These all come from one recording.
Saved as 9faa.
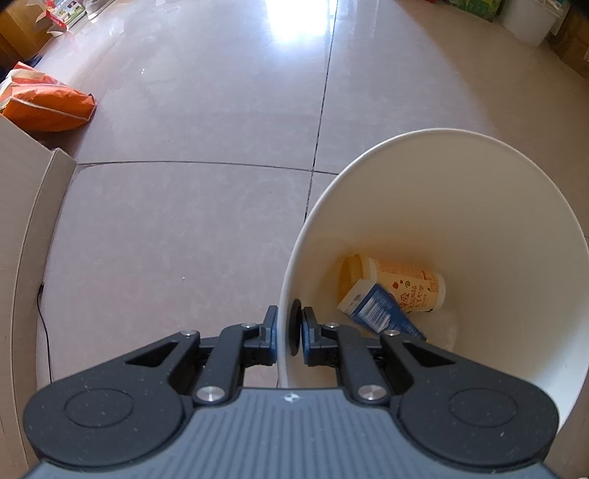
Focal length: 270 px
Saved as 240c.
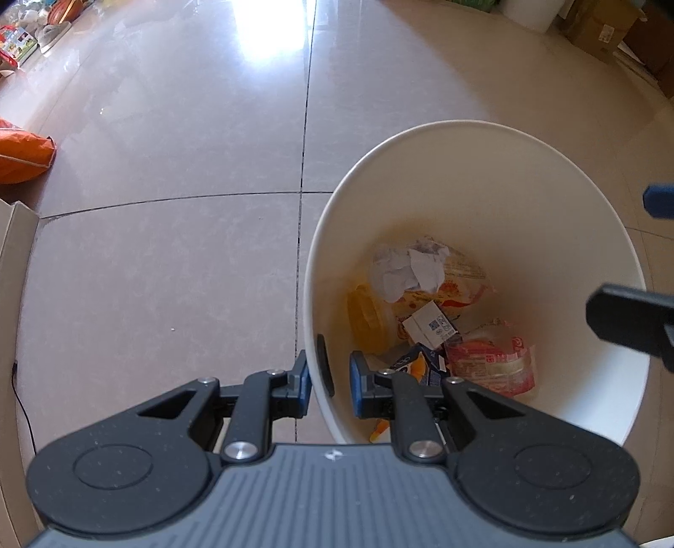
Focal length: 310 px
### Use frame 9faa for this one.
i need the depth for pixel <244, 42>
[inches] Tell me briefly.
That's 21.0 in.

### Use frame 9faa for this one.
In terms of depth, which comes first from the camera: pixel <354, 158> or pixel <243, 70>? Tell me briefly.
Pixel <354, 158> is closer to the camera.

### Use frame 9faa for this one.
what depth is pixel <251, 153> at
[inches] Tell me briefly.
Depth: 17.8 in.

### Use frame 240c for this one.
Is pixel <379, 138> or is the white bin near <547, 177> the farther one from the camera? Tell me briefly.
My answer is pixel <379, 138>.

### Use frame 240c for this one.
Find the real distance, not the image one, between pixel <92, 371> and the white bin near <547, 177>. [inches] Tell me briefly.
23.5 in

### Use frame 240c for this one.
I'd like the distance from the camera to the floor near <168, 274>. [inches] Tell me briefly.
Its depth is about 16.1 in.

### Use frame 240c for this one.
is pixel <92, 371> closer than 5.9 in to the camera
No.

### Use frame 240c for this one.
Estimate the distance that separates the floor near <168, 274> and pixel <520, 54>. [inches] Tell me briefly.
40.5 in or so.

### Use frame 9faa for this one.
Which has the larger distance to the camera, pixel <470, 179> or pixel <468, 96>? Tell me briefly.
Probably pixel <468, 96>.

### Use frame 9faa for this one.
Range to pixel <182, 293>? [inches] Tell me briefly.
It's about 16.0 in away.

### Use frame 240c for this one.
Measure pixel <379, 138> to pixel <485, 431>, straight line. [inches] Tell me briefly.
Around 19.7 in, point to point.

